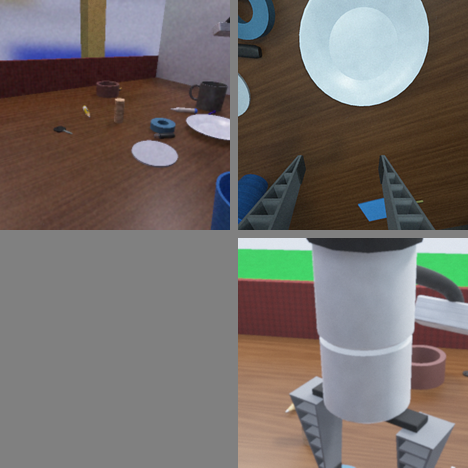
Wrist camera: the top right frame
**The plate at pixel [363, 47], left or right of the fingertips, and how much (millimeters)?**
25 mm right, more or less.

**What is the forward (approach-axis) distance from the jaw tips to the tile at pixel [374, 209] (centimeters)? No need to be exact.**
About 13 cm.

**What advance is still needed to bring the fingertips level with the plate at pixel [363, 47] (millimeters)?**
140 mm ahead.

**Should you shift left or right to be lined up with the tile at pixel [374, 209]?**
Right for the tile at pixel [374, 209].

